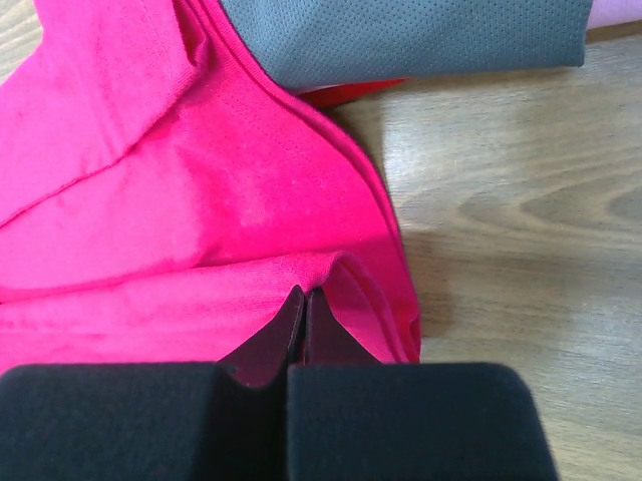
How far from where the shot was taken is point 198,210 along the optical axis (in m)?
0.21

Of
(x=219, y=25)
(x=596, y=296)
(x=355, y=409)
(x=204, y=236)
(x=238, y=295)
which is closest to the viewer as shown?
(x=355, y=409)

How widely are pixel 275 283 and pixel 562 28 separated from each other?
133mm

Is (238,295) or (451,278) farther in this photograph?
(238,295)

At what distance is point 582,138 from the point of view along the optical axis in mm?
138

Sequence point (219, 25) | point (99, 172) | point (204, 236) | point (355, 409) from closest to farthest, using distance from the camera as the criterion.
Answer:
1. point (355, 409)
2. point (219, 25)
3. point (204, 236)
4. point (99, 172)

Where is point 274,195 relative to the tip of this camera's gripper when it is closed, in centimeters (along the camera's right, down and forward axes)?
(-1.7, -4.2, 3.9)

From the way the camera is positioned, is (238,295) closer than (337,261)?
No

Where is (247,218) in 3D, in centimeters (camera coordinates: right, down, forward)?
(-3.9, -1.2, 20.3)

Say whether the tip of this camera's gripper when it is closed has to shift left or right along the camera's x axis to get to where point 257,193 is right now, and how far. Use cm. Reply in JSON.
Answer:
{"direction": "left", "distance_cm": 2.6}

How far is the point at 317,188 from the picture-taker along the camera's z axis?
177 mm

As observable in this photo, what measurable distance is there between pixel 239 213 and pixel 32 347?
0.29m

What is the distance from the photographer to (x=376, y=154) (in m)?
0.17

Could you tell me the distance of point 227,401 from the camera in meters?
0.04

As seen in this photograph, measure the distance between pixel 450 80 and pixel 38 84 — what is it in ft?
0.92

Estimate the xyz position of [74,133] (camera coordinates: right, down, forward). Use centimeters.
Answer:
(-17.1, -7.5, 26.7)

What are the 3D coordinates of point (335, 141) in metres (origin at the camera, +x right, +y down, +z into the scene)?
(0.005, -0.042, 0.163)

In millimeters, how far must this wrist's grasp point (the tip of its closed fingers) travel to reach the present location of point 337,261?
18

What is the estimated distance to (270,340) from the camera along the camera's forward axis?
9.3 centimetres

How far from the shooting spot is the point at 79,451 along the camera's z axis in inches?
1.16

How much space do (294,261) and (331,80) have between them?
7.3cm

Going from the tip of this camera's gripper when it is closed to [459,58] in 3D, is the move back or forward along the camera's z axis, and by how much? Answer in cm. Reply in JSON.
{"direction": "back", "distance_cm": 4.2}

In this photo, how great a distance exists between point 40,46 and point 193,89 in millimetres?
194

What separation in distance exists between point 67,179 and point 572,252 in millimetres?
314

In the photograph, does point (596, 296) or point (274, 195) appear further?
point (274, 195)

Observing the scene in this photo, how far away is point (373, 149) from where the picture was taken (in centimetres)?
17.5

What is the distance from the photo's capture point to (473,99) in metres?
0.15
